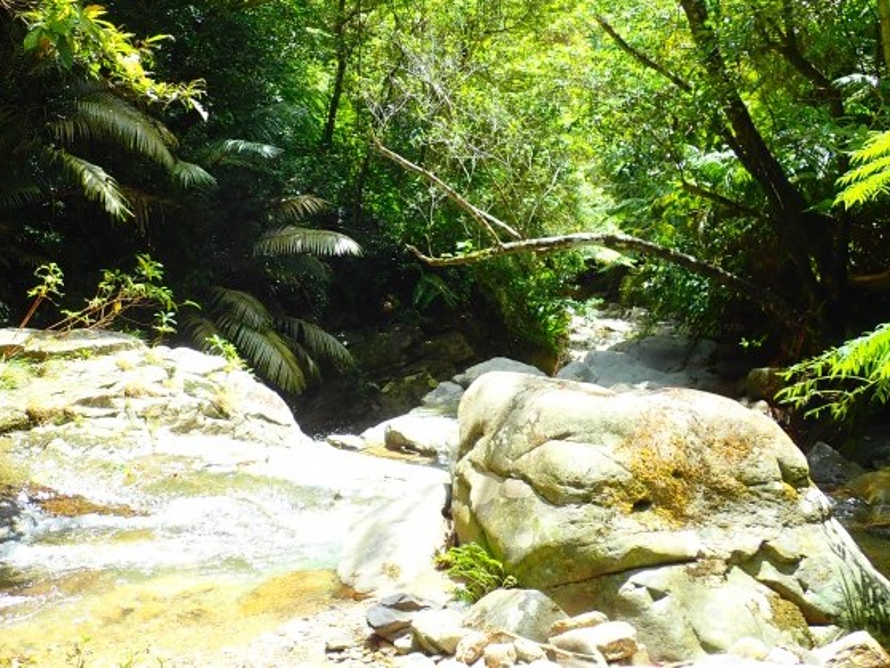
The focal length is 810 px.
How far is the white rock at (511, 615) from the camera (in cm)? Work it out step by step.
Endpoints: (476, 601), (564, 618)
Actual size ~ 33.0 cm
Apparent size = sqrt((564 - 476)**2 + (618 - 601)**2) = 90 px
Depth = focal length * actual size / apparent size = 810 * 33.0 / 90 = 297.0 cm
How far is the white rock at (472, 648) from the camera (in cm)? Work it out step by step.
Endpoints: (481, 631), (462, 663)
Actual size ~ 12.9 cm
Apparent size = sqrt((481 - 462)**2 + (663 - 631)**2) = 37 px
Depth = focal length * actual size / apparent size = 810 * 12.9 / 37 = 282.4 cm
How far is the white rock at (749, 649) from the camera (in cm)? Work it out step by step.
Endpoints: (733, 643), (768, 654)
Actual size ~ 12.8 cm
Apparent size = sqrt((768 - 733)**2 + (654 - 643)**2) = 37 px
Depth = focal length * actual size / apparent size = 810 * 12.8 / 37 = 280.2 cm
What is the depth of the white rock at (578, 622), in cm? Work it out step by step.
Endpoints: (550, 629), (607, 616)
Actual size ~ 21.0 cm
Apparent size = sqrt((607 - 550)**2 + (629 - 616)**2) = 58 px
Depth = focal length * actual size / apparent size = 810 * 21.0 / 58 = 293.3 cm
